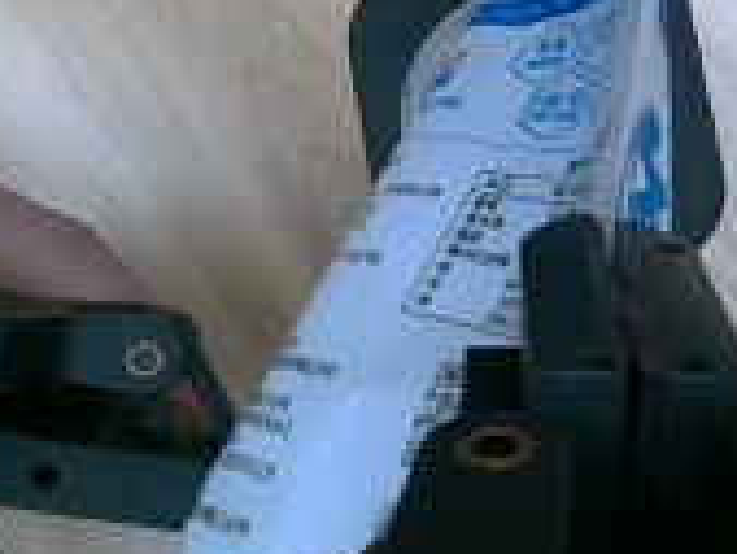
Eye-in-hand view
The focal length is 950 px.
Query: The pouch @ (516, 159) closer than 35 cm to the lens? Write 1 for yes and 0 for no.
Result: 1
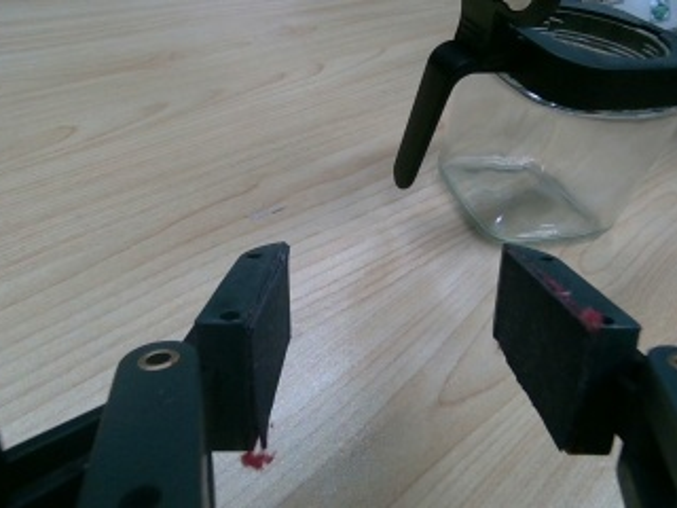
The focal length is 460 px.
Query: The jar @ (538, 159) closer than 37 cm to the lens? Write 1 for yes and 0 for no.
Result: 1
